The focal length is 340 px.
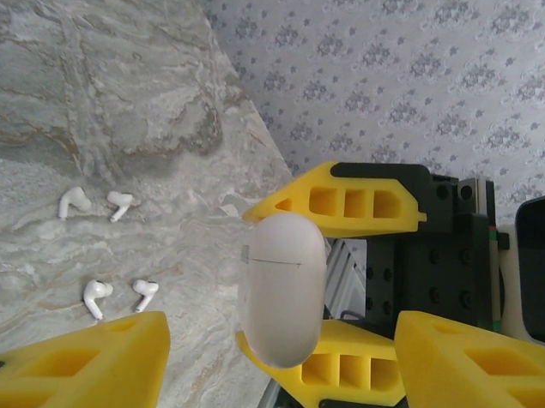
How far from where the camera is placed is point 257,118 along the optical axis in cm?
63.9

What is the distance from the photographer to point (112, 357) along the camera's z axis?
0.222ft

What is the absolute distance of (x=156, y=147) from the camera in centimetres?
40.6

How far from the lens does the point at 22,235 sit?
26.2cm

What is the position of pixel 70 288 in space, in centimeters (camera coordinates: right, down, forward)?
(-16.5, 6.9, 27.6)

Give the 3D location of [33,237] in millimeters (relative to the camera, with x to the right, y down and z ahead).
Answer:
(-190, 27, 267)

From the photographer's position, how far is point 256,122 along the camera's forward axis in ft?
2.074

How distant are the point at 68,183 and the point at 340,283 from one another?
0.526 metres

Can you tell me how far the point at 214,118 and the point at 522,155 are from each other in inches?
20.98

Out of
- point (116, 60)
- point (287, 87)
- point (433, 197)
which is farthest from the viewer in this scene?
point (287, 87)

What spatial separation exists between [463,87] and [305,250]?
0.617m

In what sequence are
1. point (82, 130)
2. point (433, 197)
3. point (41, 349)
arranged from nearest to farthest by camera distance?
point (41, 349) → point (433, 197) → point (82, 130)

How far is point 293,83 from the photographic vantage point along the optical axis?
67.5cm

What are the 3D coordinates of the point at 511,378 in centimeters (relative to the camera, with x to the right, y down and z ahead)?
(4.5, 3.3, 6.2)

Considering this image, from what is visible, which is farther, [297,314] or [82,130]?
[82,130]

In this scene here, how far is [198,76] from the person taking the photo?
20.84 inches

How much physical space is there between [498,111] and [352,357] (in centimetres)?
61.2

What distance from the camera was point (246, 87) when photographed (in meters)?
0.714

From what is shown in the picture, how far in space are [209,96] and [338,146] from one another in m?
0.286

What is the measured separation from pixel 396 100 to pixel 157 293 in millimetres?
526

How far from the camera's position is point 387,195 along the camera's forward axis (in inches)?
5.03

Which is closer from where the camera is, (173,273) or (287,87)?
(173,273)

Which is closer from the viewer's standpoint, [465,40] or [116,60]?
[116,60]
